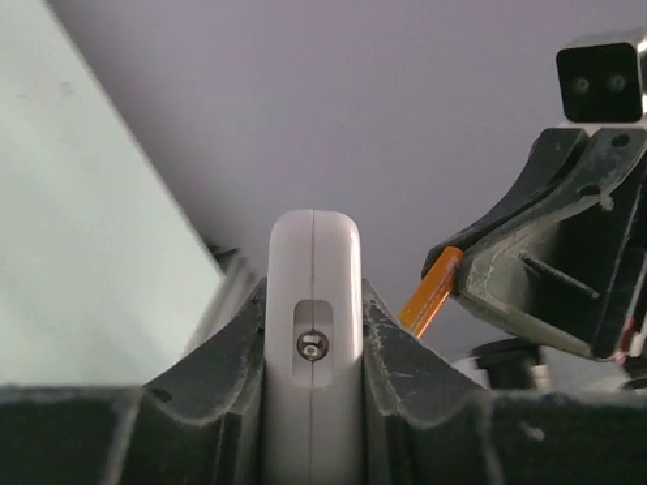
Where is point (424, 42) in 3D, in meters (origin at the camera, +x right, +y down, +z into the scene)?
(0.118, -0.234, 0.644)

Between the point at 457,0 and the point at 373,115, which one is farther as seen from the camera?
the point at 373,115

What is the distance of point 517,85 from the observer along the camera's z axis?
0.655 metres

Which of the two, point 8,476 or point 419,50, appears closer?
point 8,476

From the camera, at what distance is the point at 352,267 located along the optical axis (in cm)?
10.2

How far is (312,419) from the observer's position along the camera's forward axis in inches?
3.26

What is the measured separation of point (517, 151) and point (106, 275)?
1.658 ft

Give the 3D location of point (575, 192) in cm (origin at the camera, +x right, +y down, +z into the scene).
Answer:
(10.7, -2.1, 23.6)

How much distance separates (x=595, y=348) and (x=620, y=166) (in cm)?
7.8

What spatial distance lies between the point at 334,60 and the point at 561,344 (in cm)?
51.5

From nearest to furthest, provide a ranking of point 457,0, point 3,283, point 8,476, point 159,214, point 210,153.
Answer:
1. point 8,476
2. point 3,283
3. point 457,0
4. point 159,214
5. point 210,153

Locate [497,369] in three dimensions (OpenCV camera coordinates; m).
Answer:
(0.174, 0.126, 0.565)

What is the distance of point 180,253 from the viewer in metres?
0.715

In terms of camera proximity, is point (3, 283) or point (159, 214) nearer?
point (3, 283)

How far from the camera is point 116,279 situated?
23.50 inches

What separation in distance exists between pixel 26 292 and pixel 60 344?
5.6 centimetres

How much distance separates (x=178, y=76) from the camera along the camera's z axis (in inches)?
27.96

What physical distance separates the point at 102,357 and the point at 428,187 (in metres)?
0.444

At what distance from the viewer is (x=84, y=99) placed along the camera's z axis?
63.0 cm

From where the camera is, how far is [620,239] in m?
0.240

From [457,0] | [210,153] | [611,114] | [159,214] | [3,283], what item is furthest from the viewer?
[210,153]

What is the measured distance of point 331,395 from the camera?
73 millimetres
